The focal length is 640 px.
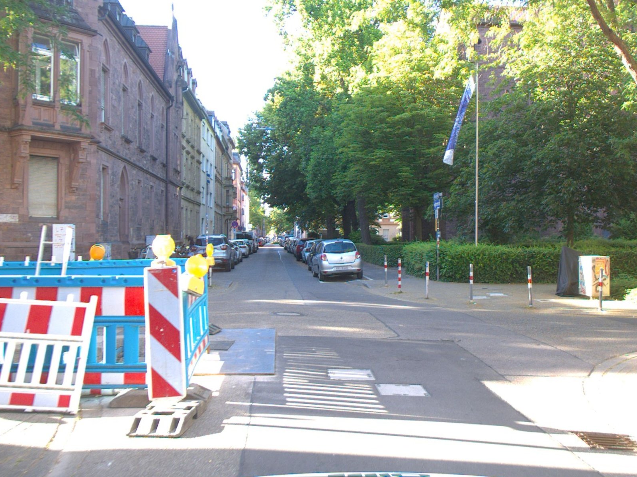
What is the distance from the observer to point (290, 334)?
9.63 m

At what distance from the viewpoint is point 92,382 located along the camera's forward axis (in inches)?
232

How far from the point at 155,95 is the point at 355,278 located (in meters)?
17.8

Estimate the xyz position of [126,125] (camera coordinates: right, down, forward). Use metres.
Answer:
(-8.55, -4.81, 29.01)

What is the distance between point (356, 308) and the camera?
1364 centimetres

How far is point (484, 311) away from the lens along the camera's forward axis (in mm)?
14104

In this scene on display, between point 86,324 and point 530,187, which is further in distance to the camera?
point 530,187

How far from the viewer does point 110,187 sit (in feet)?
84.9

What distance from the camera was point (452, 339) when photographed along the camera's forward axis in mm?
9733

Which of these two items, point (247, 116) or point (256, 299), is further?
point (247, 116)

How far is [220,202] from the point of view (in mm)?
78680

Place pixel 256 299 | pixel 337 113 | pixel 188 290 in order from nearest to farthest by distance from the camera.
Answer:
pixel 188 290 → pixel 256 299 → pixel 337 113

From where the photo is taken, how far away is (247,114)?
205ft

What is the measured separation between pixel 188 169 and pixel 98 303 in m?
44.6

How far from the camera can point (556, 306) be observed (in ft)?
50.6

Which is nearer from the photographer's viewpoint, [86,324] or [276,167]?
[86,324]

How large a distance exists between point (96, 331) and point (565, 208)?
1810cm

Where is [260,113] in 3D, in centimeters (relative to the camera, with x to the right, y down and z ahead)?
(-549, -1139, 6181)

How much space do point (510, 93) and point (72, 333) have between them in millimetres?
22926

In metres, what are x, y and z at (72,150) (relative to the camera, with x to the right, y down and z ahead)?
(-8.46, -2.90, 22.51)

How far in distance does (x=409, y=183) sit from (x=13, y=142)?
17.1 metres

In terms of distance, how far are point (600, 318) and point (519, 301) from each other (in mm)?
3244

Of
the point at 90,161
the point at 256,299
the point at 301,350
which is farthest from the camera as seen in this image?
the point at 90,161
